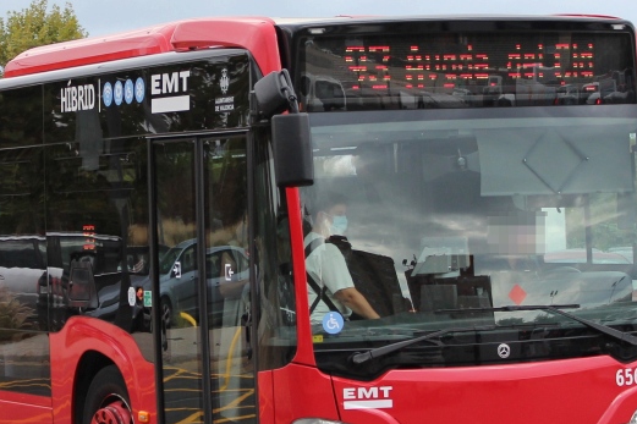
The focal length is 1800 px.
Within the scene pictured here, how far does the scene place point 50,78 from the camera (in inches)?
460

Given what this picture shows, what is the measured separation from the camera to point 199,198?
10.0 meters

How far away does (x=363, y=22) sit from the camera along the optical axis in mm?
9663

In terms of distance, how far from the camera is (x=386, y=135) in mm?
9526

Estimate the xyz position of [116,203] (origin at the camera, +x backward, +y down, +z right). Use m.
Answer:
(-10.80, -0.05, -1.21)

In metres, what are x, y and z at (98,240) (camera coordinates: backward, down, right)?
(-10.97, 0.17, -1.35)

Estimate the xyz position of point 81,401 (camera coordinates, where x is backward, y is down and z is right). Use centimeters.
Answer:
(-1138, 120, -150)

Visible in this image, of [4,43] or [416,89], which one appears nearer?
[416,89]

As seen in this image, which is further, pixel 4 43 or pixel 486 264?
pixel 4 43

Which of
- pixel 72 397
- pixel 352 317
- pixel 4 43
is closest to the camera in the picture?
pixel 352 317

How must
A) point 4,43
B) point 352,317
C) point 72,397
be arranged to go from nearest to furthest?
point 352,317 < point 72,397 < point 4,43

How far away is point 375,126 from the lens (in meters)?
9.54

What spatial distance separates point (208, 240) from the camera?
9.92 metres

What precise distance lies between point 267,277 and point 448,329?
970 millimetres

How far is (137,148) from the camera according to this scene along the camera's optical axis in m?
10.6

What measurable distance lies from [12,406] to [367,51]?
402cm

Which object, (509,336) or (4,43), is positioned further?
(4,43)

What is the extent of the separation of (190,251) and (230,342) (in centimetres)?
64

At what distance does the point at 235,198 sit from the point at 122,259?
1.28 meters

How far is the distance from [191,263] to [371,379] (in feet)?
4.56

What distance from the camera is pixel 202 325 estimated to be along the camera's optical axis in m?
9.95

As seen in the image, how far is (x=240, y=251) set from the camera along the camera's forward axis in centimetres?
962

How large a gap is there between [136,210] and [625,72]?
292 centimetres
